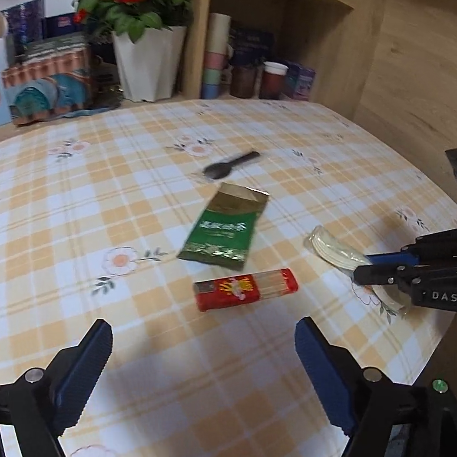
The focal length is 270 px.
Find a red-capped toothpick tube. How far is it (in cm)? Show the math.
Pixel: (245, 288)
Opposite edges: (244, 274), (248, 303)
Apparent size = √((248 - 244)² + (303 - 274)²) = 29 px
Actual size ≈ 2.3 cm
Depth = focal length × actual size / apparent size = 270 × 2.3 / 29 = 21.4 cm
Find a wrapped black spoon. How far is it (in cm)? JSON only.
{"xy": [232, 163], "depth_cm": 33.3}
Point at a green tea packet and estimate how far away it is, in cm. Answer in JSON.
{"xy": [223, 233], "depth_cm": 22.9}
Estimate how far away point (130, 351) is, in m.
0.167
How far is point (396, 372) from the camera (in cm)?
16.5
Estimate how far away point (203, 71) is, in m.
0.542
